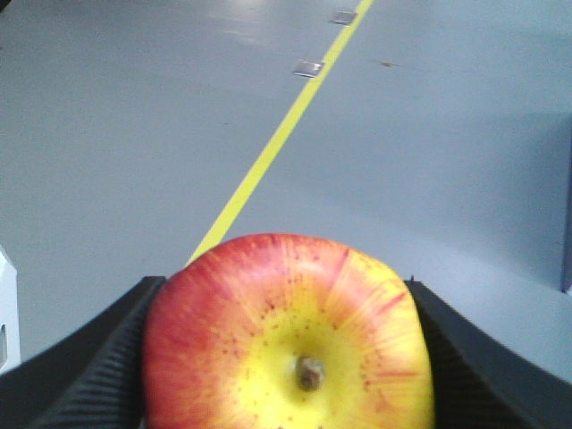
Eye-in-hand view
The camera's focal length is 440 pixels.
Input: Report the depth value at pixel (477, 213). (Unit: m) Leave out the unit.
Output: 1.39
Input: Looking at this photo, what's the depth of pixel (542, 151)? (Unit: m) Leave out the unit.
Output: 1.53
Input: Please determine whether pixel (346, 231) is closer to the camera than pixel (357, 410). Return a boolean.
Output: false
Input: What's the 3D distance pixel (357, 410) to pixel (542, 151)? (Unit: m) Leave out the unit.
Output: 1.69
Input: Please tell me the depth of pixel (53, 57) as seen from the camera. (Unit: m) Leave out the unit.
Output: 2.20
